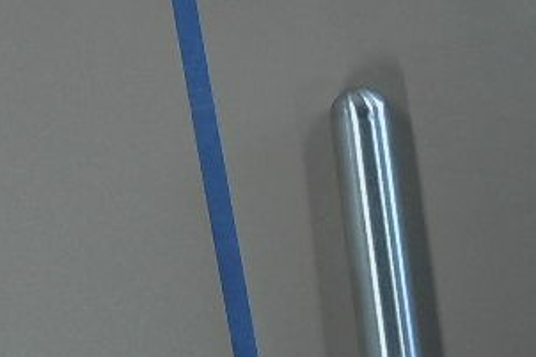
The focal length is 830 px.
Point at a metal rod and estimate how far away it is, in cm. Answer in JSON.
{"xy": [361, 121], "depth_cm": 33.5}
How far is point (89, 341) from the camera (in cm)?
33.8
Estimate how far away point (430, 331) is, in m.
0.350
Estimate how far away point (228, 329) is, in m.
0.343
